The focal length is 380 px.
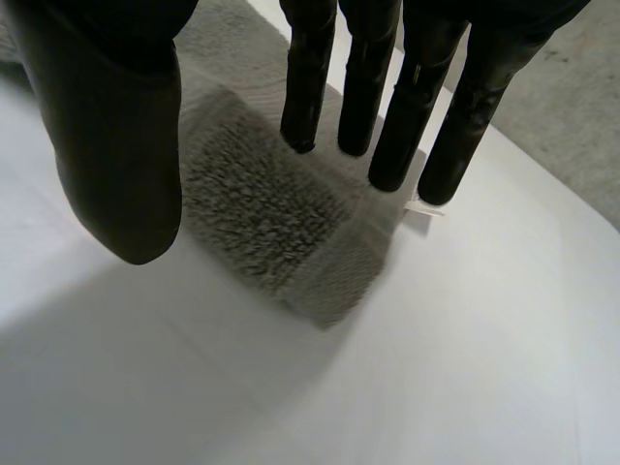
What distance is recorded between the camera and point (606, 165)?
19.63 inches

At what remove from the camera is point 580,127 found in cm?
49.5

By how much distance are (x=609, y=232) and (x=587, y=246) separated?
88 mm

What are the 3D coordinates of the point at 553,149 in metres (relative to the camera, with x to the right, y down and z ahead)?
(0.340, -0.109, 0.520)

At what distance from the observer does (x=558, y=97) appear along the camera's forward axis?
0.492m

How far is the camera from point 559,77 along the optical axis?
1.585 feet

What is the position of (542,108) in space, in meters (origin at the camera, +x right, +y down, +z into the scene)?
(0.315, -0.162, 0.506)

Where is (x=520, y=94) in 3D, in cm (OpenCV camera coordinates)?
(28.9, -18.2, 51.1)

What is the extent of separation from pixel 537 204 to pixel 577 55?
19.7 cm

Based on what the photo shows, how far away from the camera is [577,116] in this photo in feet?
1.613

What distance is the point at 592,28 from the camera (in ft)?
1.473

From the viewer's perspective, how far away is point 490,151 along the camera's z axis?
472 millimetres

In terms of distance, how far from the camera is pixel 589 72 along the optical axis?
1.532 feet

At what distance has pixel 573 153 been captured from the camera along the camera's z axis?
0.511 meters

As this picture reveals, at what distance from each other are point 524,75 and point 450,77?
0.305 feet
